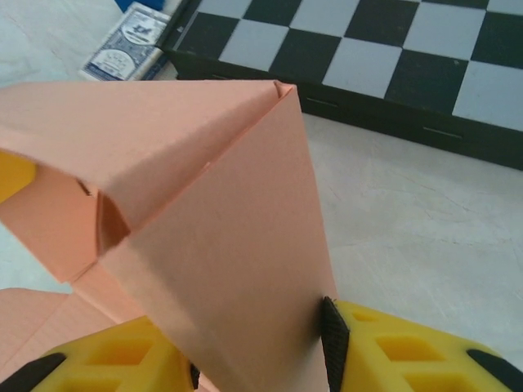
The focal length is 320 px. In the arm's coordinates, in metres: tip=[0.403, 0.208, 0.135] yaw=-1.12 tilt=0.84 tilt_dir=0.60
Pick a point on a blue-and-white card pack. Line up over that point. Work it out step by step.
Blue-and-white card pack: pixel (131, 41)
Where the gripper would land: (262, 318)
Offset right in the image ≈ -0.135 m
Offset up in the image ≈ 0.238 m
Image right, in the arm's axes = (cos(yaw), sin(yaw)) = (cos(-1.12), sin(-1.12)) = (0.436, -0.900)
Image up, in the arm's axes = (-sin(yaw), cos(yaw)) = (0.900, 0.436)
Move = offset right × image right + offset up × image up = -0.135 × (0.436, -0.900) + 0.238 × (0.900, 0.436) = (0.155, 0.225) m
Target = tip + move = (0.403, 0.208) + (0.155, 0.225) = (0.558, 0.433) m
Distance to move = √(0.155² + 0.225²) = 0.273 m
Already lined up (within 0.02 m)? 0.273 ≥ 0.02, so no
